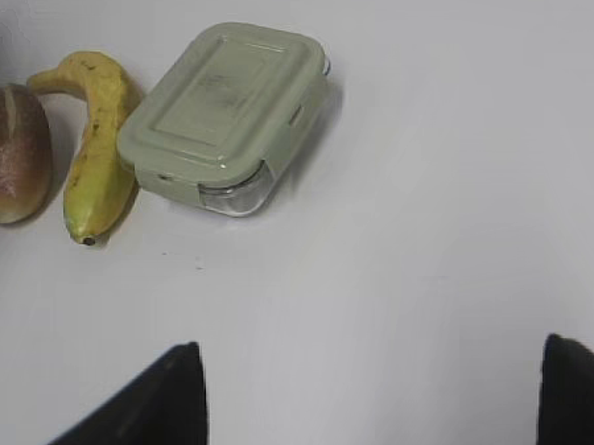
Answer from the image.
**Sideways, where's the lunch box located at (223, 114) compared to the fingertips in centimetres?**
8.8 cm left

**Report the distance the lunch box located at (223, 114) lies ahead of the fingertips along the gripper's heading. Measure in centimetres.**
31.3 cm

